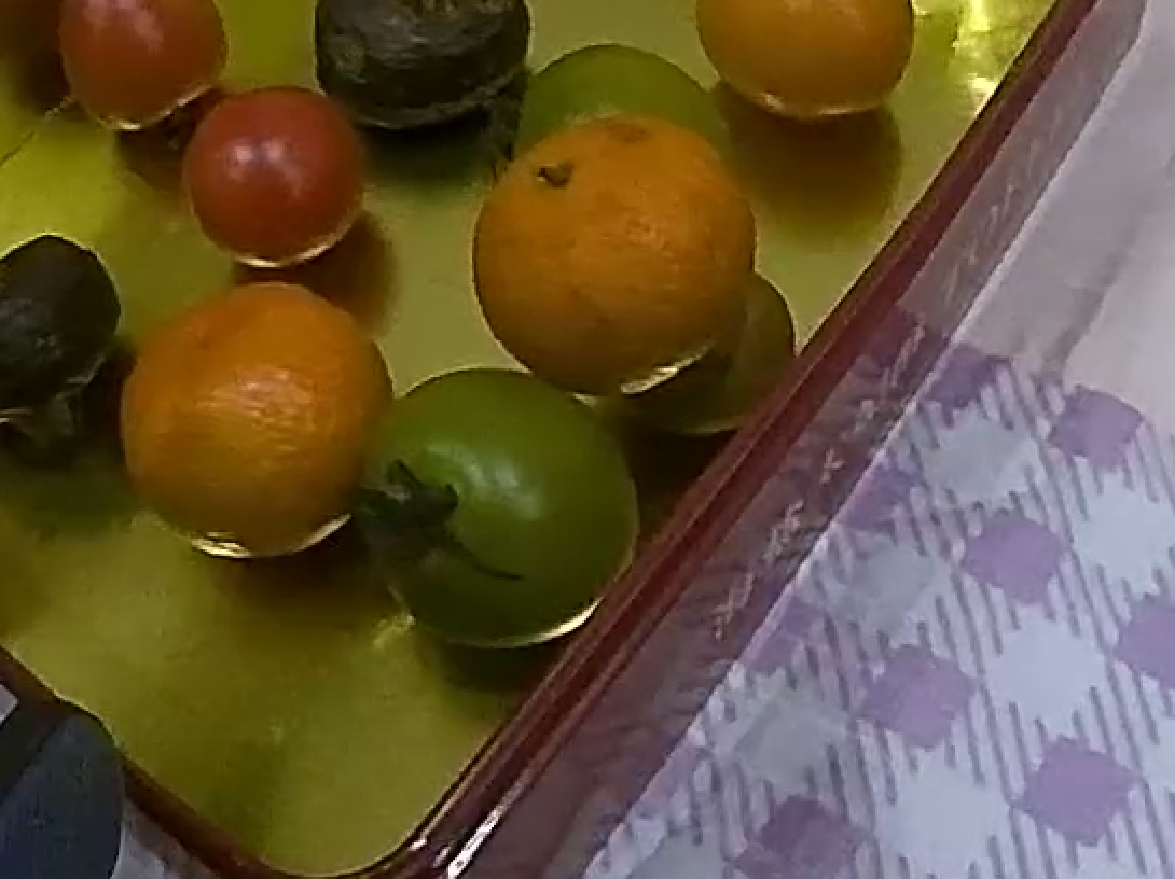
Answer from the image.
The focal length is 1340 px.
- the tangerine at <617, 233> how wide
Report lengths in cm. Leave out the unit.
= 3.7
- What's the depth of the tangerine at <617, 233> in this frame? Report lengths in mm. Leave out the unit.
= 165
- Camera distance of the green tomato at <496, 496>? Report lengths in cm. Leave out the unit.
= 15.9
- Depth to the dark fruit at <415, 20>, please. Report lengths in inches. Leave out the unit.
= 9.1
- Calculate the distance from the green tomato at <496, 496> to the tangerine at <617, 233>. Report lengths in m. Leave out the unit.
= 0.035
